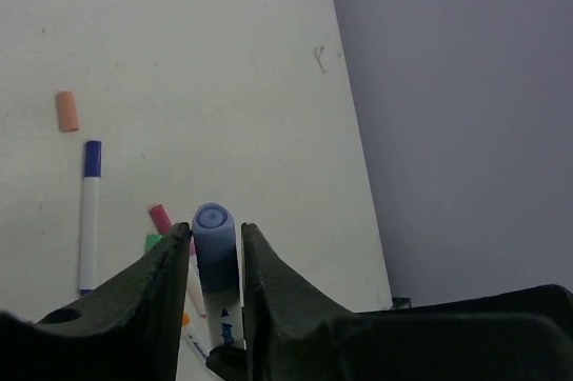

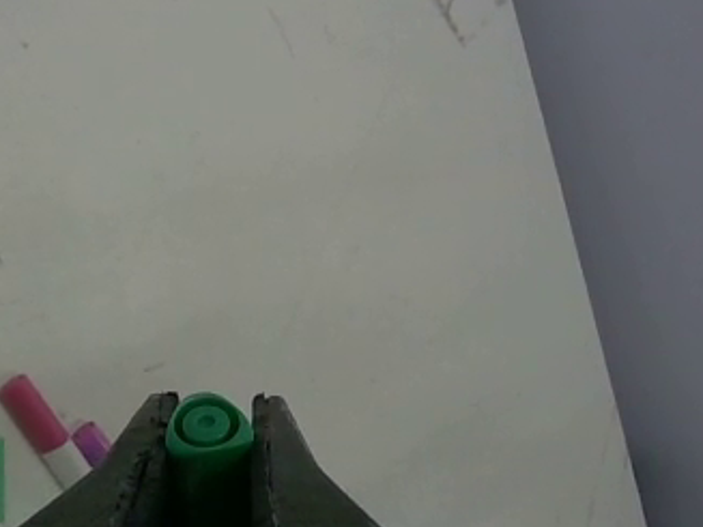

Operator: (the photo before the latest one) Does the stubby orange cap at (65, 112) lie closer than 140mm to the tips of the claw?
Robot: no
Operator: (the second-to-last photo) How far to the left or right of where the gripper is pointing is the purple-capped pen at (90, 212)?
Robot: It's 111mm left.
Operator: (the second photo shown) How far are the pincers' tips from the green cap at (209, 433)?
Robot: My estimate: 25mm.
